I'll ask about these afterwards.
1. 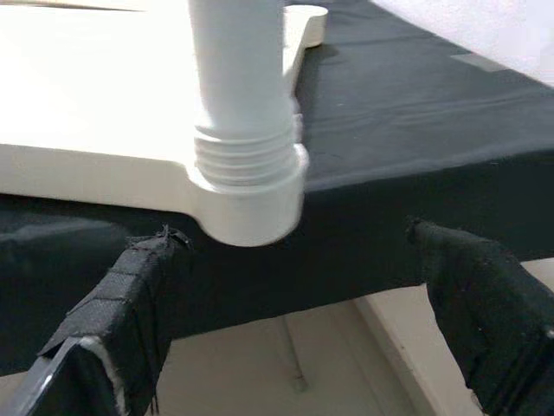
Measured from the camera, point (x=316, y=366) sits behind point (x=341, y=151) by 60.0 cm.
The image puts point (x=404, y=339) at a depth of 77.6 cm.
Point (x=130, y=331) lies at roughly 6.5 cm from the camera.
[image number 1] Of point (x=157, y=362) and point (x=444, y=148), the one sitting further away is point (x=444, y=148).
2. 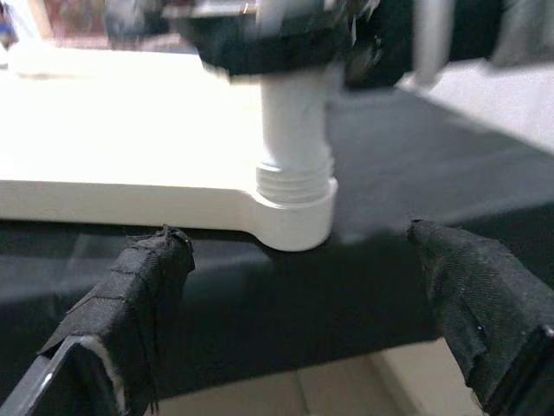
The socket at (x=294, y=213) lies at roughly 20.9 cm from the camera.
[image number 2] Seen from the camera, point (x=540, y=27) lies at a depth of 14.4 cm.
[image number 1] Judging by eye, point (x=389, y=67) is 35.9 cm from the camera.
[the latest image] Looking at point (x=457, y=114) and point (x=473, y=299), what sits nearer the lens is point (x=473, y=299).
